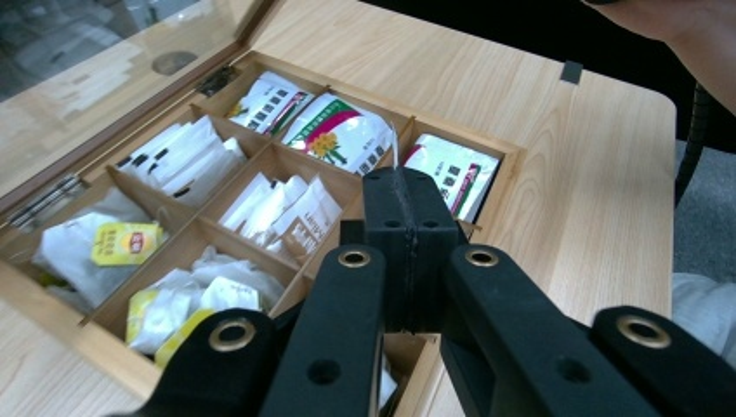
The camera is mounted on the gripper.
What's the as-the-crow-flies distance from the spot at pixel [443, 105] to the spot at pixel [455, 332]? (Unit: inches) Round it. Approx. 14in
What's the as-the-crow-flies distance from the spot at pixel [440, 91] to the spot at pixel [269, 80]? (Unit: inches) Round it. Approx. 8in
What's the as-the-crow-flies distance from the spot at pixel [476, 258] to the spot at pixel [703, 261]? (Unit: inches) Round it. Approx. 43in
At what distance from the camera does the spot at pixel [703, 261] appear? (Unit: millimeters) Approx. 859mm
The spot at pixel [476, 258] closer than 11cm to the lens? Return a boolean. True
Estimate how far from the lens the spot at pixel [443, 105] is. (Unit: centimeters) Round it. Approx. 40cm
